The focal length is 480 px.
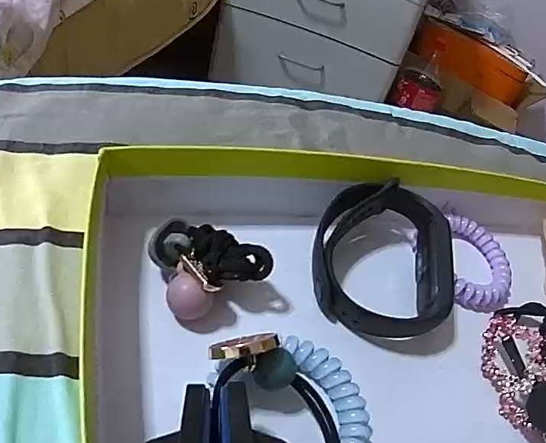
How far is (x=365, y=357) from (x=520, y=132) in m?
1.42

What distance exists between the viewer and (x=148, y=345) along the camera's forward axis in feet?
0.47

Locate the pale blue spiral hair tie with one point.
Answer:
(347, 393)

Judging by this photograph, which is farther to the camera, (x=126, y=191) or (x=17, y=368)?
(x=126, y=191)

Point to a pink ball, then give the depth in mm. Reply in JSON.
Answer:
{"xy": [190, 298], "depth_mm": 146}

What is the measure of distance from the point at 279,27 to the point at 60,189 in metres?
0.84

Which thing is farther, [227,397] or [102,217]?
[102,217]

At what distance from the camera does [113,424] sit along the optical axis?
12.1 cm

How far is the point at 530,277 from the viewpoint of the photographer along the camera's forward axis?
219mm

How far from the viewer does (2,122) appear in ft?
0.65

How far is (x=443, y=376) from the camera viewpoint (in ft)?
0.54

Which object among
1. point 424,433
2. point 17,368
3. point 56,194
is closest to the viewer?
point 17,368

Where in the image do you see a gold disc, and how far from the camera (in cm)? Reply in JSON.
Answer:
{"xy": [242, 346], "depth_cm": 13.0}

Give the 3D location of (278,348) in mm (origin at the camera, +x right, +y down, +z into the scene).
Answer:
(2, 38, 137)

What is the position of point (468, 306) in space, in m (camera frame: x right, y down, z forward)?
(0.085, 0.034, 0.190)

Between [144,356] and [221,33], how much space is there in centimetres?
93.6

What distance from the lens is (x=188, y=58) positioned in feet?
3.46

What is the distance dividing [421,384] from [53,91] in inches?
8.61

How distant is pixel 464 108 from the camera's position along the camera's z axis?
1.08 meters

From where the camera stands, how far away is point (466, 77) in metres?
1.06
